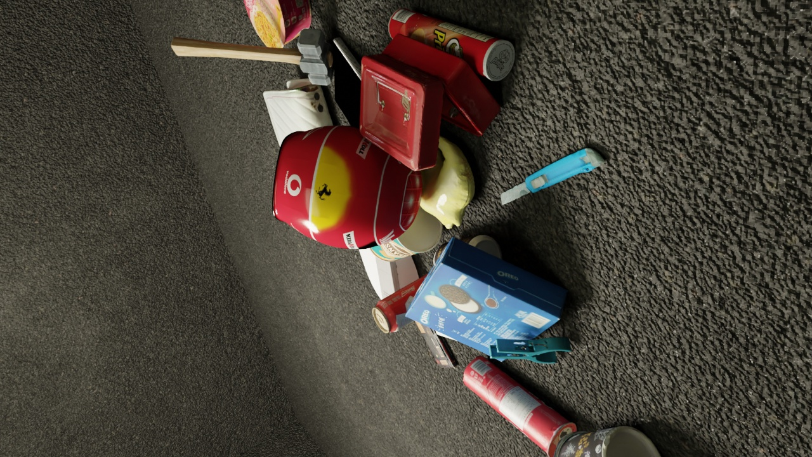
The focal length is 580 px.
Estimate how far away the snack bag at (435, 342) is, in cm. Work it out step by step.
Edges: (420, 323), (445, 367)
Real size ≈ 11.7 cm
Apparent size = √((445 − 420)² + (367 − 323)²) = 51 px
Distance from the camera = focal length × real size / apparent size = 580 × 11.7 / 51 = 133.1 cm
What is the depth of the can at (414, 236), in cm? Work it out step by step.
Edges: (381, 260), (434, 217)
Real size ≈ 13.2 cm
Apparent size = √((434 − 381)² + (260 − 217)²) = 68 px
Distance from the camera = focal length × real size / apparent size = 580 × 13.2 / 68 = 112.6 cm
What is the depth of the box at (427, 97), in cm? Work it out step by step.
Edges: (360, 133), (468, 64)
Real size ≈ 18.0 cm
Apparent size = √((468 − 360)² + (133 − 64)²) = 128 px
Distance from the camera = focal length × real size / apparent size = 580 × 18.0 / 128 = 81.6 cm
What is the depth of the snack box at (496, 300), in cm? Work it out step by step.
Edges: (428, 272), (548, 328)
Real size ≈ 21.8 cm
Apparent size = √((548 − 428)² + (328 − 272)²) = 132 px
Distance from the camera = focal length × real size / apparent size = 580 × 21.8 / 132 = 95.8 cm
